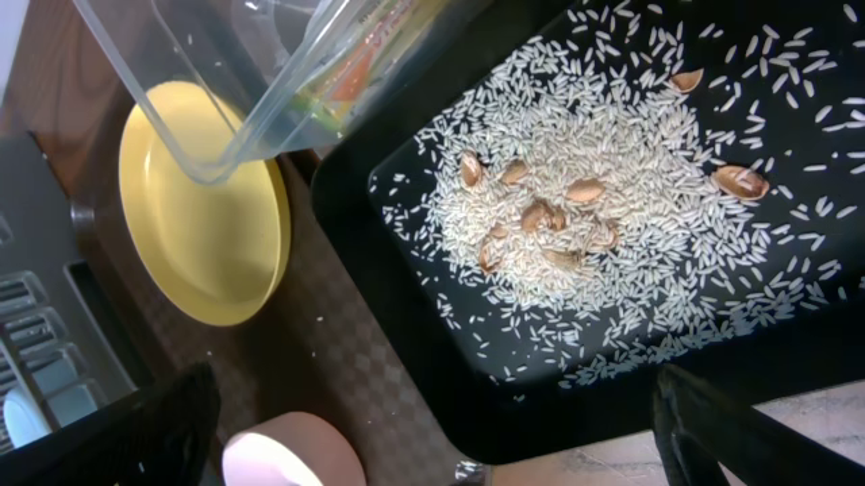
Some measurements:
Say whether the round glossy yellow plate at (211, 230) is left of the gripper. yes
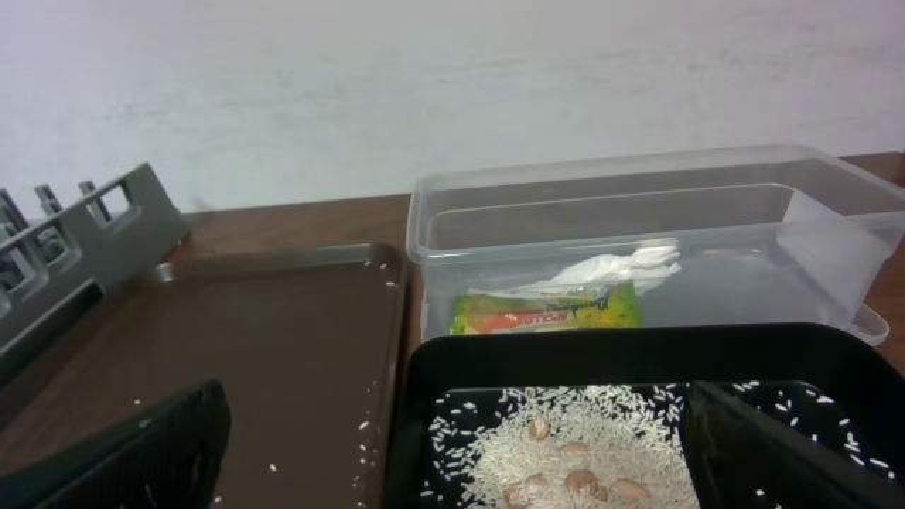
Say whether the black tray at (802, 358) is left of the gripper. no
